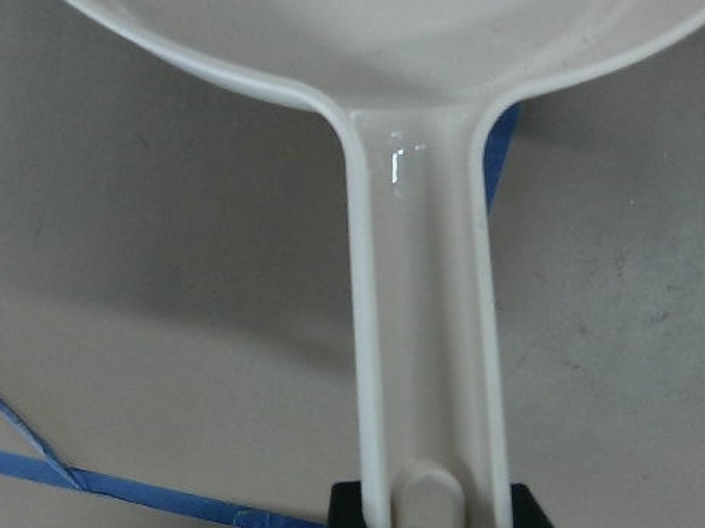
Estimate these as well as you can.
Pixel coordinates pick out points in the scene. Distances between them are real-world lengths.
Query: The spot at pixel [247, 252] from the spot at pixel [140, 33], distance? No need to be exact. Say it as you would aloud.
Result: One hundred eleven millimetres
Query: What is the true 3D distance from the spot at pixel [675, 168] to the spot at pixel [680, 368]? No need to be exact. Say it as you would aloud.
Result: Seventy-seven millimetres
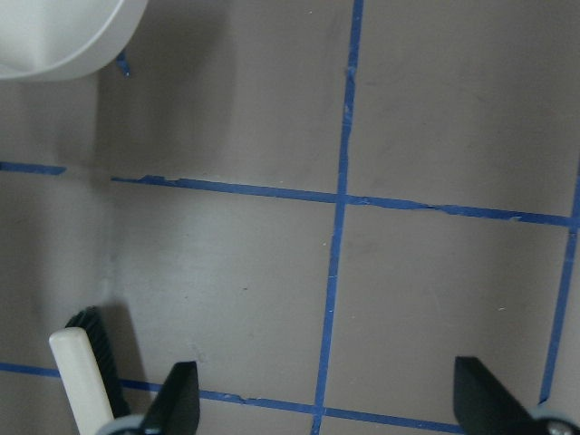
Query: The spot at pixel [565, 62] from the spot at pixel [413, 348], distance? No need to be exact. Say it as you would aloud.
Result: Three hundred twenty-seven millimetres
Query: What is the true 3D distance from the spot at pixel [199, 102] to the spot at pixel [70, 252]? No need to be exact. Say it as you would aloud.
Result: Two hundred twenty-three millimetres
